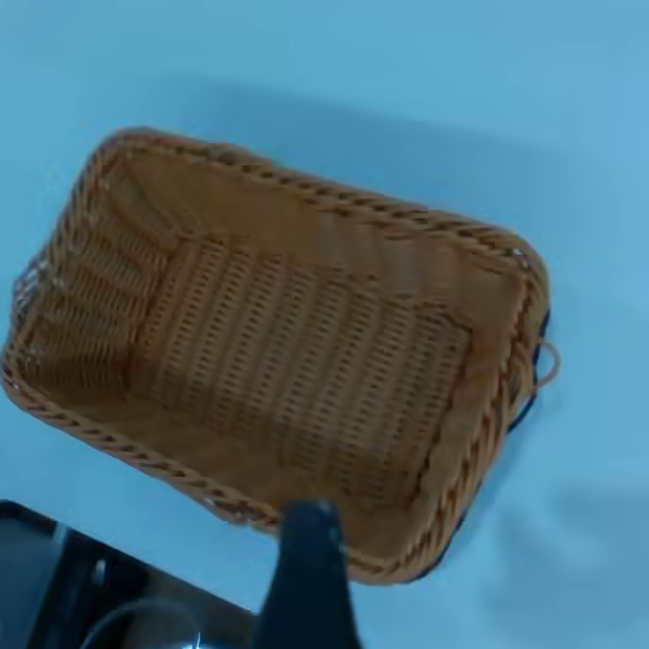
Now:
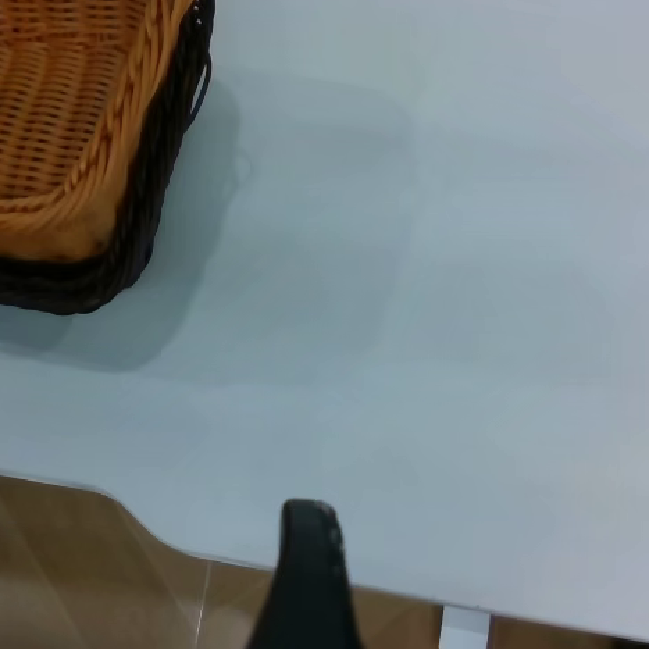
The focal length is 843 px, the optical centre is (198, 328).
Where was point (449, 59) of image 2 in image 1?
out of view
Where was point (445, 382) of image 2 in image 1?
out of view
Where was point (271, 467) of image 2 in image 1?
out of view
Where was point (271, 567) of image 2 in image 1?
on the gripper
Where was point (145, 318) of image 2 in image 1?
hidden
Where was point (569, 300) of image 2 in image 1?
out of view
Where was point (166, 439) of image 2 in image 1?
out of view
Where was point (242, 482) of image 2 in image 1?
out of view
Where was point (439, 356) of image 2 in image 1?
out of view
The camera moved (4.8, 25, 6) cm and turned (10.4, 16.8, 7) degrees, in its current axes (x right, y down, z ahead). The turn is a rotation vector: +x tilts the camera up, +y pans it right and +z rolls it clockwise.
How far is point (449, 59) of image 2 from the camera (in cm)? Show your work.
Match in image 1: out of view, so can't triangulate
Depth by eye ≈ 50.6 cm
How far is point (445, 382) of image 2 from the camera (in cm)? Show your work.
Match in image 1: out of view, so can't triangulate
Depth by eye ≈ 44.9 cm
